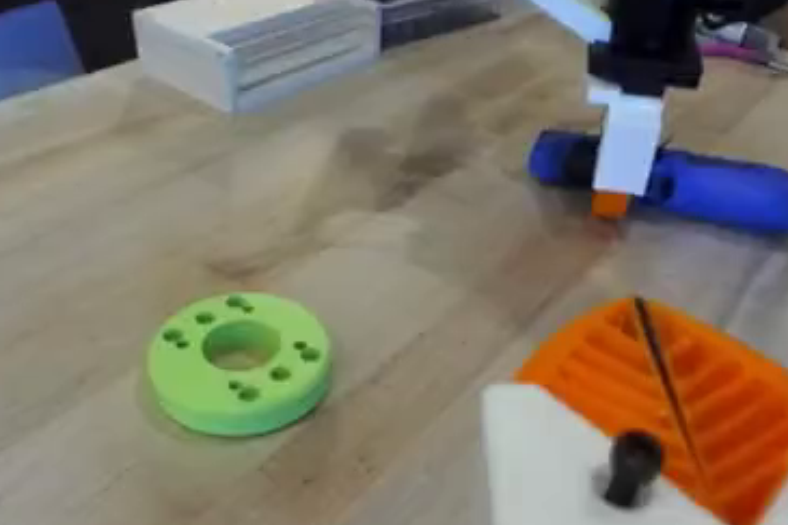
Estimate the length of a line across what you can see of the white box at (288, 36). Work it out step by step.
Physical size ≈ 20.9 cm
Endpoints: (147, 71), (377, 15)
Size in pixels = √((377 − 147)² + (71 − 15)²) = 237 px
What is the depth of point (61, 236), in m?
0.476
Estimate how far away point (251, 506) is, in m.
0.336
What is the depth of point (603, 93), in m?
0.495
